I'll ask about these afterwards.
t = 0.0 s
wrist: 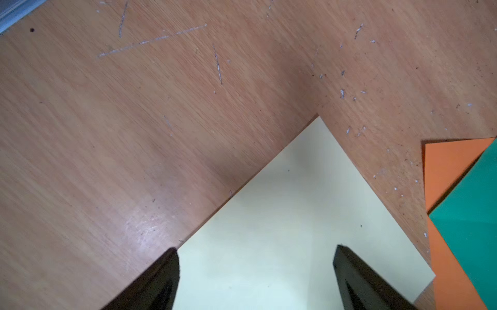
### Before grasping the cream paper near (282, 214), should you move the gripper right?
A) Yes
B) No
A) Yes

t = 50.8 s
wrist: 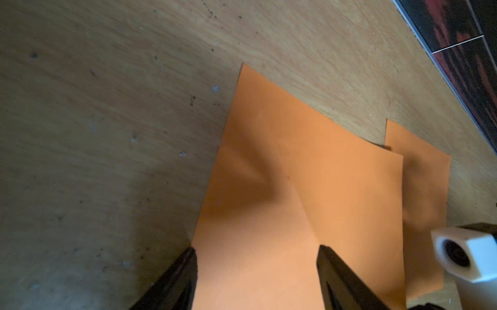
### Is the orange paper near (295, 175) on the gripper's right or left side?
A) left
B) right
B) right

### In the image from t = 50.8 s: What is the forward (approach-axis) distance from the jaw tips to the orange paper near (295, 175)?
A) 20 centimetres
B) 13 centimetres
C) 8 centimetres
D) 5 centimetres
D) 5 centimetres

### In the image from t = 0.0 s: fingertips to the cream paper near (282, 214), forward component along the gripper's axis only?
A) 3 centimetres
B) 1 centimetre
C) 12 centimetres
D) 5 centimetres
D) 5 centimetres

